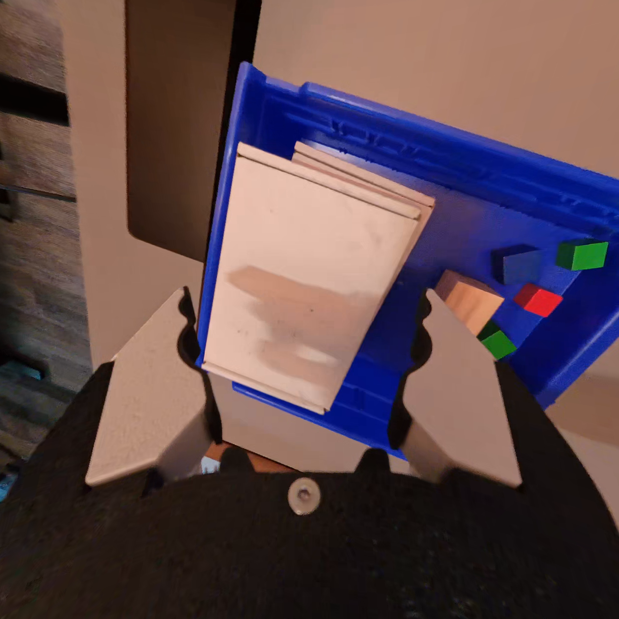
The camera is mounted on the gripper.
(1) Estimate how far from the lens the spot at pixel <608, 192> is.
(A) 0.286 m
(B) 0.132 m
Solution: B
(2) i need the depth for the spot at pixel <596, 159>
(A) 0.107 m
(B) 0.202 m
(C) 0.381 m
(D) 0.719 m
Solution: B
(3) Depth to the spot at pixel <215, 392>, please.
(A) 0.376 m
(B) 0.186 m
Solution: A
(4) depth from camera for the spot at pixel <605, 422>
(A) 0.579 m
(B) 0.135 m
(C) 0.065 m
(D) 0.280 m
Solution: D
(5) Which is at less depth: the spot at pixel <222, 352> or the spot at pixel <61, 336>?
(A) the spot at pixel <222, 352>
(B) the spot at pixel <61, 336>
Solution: A
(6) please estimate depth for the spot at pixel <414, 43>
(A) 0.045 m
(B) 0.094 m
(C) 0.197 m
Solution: C
